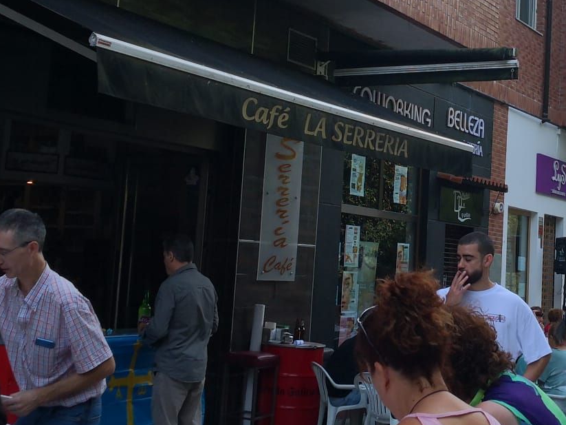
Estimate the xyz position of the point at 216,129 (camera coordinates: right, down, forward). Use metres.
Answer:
(-0.69, -0.89, 11.22)

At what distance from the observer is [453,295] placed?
715cm

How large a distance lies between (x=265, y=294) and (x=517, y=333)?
4.92m

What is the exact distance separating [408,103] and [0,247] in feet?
27.6

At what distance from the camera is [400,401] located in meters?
2.73

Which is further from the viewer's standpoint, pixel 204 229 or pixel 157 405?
pixel 204 229

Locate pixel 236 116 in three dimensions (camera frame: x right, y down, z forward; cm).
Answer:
(-33, -71, 771)

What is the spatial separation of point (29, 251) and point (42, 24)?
217 centimetres

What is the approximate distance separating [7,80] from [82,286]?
116 inches

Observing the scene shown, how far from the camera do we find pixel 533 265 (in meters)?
17.7

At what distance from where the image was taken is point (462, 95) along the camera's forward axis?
48.4 feet

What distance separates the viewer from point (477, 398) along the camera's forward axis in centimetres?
327

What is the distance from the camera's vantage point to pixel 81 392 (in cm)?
569

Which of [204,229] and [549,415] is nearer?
[549,415]

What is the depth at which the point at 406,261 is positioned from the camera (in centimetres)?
1430

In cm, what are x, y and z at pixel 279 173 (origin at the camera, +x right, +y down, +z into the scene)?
(-3, -44, 1173)

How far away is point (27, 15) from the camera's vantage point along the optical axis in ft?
23.4

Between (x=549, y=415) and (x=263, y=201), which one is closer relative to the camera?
(x=549, y=415)

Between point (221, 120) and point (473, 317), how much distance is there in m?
4.51

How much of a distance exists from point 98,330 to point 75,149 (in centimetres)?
487

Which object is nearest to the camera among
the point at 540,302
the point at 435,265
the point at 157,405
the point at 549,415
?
the point at 549,415

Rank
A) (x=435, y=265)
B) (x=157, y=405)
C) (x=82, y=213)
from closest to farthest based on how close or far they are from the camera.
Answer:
(x=157, y=405) < (x=82, y=213) < (x=435, y=265)

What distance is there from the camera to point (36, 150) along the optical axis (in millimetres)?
9862
